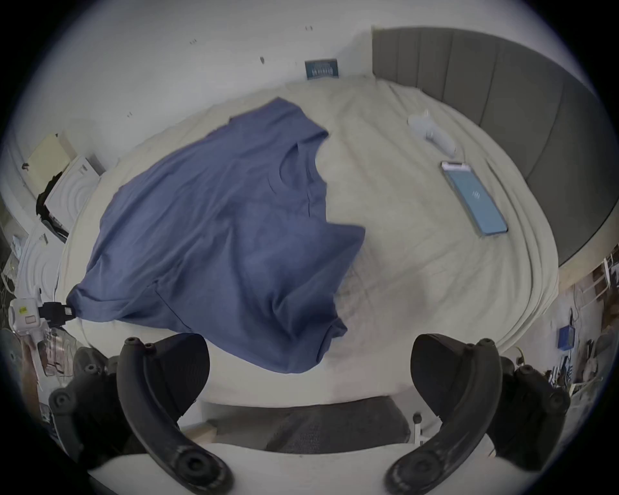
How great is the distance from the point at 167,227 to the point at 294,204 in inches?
8.58

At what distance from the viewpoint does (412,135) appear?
265 mm

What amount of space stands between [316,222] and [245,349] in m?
0.153

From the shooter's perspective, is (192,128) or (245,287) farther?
(192,128)

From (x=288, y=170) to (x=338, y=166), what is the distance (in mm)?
73

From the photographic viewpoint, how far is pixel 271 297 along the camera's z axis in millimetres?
174

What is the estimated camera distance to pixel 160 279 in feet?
0.647

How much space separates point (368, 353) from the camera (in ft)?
0.449

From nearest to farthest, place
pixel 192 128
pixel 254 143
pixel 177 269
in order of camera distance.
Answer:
pixel 177 269
pixel 254 143
pixel 192 128

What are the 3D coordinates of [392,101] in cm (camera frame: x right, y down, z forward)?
(21.9, -38.6, 34.9)

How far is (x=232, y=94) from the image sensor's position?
747mm

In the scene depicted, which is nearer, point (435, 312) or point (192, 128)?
point (435, 312)

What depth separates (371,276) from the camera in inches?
6.57

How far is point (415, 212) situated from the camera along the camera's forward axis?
19.3 centimetres

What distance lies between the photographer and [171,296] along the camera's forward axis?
0.608 feet

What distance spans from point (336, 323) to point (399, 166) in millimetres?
231

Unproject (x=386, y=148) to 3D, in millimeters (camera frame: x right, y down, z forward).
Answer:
(127, -163, 255)

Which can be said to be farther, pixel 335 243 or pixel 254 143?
pixel 254 143

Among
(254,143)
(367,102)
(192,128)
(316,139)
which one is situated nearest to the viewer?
(316,139)

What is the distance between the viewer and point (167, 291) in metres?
0.187

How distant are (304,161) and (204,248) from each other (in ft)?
0.623

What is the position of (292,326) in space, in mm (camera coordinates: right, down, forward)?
(-15, 71, 156)

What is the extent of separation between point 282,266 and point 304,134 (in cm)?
25.6
